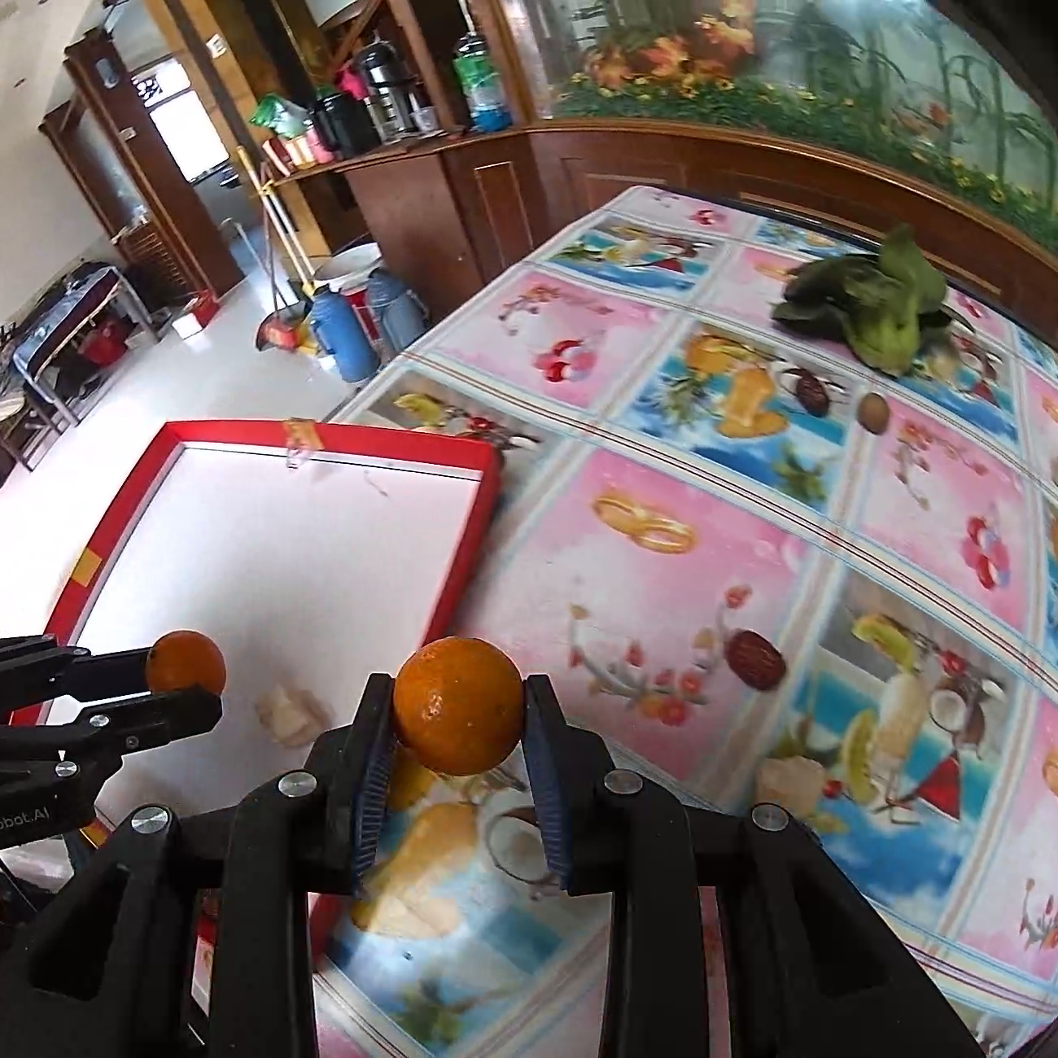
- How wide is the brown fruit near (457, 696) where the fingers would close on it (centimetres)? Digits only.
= 2.9
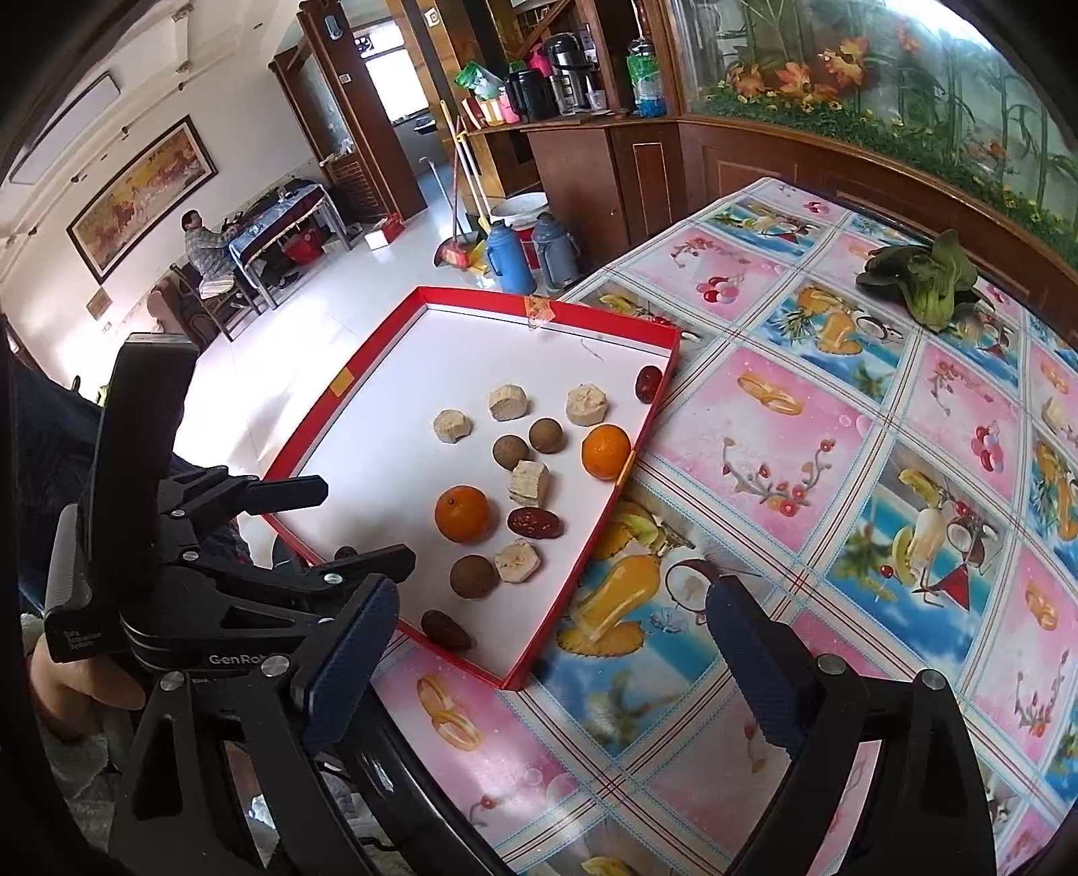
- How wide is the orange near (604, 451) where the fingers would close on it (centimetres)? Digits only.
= 2.8
